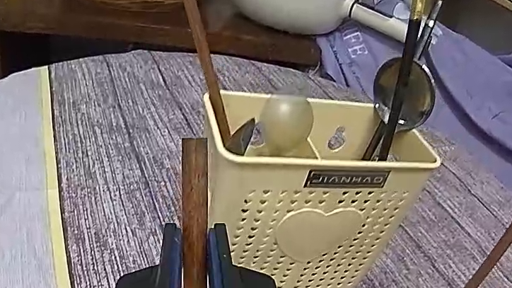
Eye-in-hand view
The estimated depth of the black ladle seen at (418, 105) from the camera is 254 mm.
